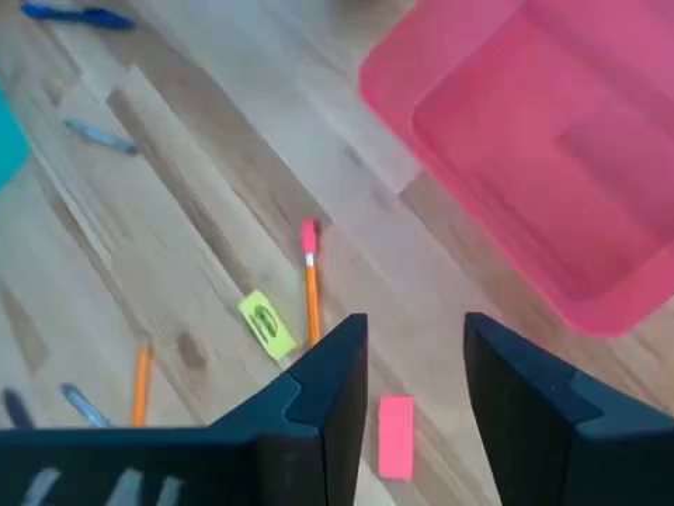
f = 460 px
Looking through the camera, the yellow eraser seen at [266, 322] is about 33.2 cm away.
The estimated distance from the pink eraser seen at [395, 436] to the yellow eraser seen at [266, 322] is 11.9 cm.
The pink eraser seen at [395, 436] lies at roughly 28.8 cm from the camera.
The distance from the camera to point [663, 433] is 4.1 cm.
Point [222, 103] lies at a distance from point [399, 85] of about 15.4 cm.
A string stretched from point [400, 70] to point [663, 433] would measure 25.9 cm.
